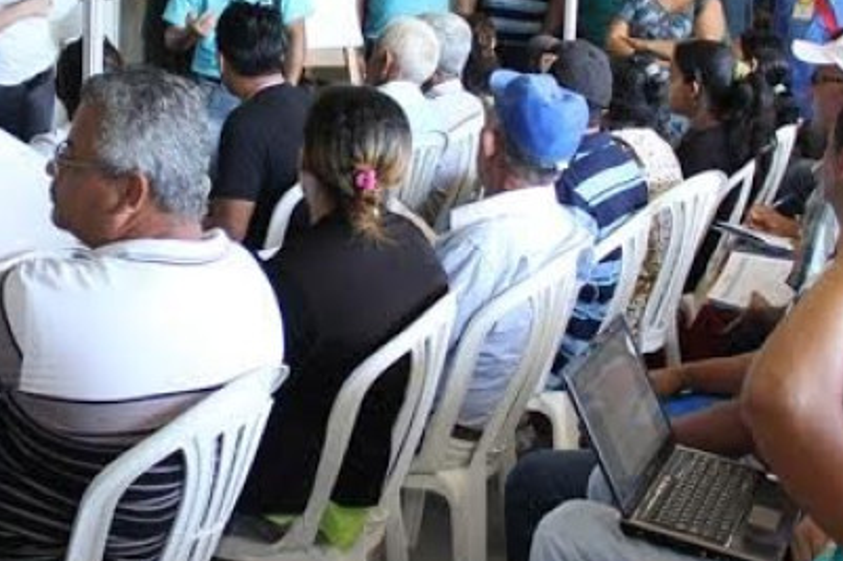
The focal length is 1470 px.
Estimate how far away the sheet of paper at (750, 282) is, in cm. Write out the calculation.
Endpoints: (712, 284), (794, 293)
Physical span ≈ 17.4 cm
Span in pixels = √((794 − 712)² + (293 − 284)²) = 82 px
Distance from the camera = focal length × physical span ÷ span in pixels = 1470 × 17.4 ÷ 82 = 311.9 cm
